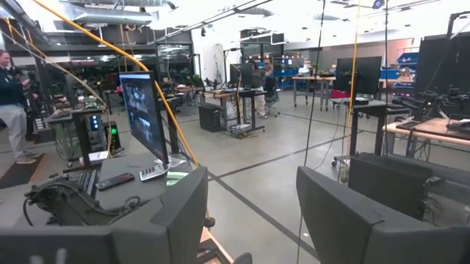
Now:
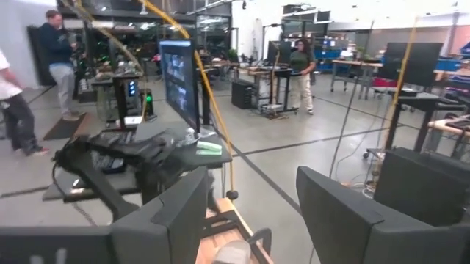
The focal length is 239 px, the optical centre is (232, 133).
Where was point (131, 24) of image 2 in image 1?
[89, 58]
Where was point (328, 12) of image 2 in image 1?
[282, 34]
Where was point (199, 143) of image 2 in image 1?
[169, 173]
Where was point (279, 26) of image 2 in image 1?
[238, 49]
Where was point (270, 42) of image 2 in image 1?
[231, 65]
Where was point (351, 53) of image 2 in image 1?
[307, 70]
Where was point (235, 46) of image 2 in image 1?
[198, 71]
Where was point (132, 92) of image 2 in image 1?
[95, 126]
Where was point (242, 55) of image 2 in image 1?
[206, 79]
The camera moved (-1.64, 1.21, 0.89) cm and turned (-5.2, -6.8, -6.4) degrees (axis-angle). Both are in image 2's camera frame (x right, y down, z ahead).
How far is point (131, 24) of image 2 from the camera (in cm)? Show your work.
Match in image 1: (89, 58)
Lens distortion: small
Corrected for the turn = (89, 58) rotated by (5.2, 6.8, 6.4) degrees = (131, 25)
Shift in y = 25 - 24 = 1 px, too small to triangulate
Depth by eye ≈ 544.8 cm
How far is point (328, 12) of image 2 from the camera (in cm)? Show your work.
Match in image 1: (282, 34)
Lens distortion: small
Corrected for the turn = (282, 34) rotated by (5.2, 6.8, 6.4) degrees = (328, 12)
Shift in x = 328 - 328 = 0 px, too small to triangulate
Depth by eye ≈ 557.3 cm
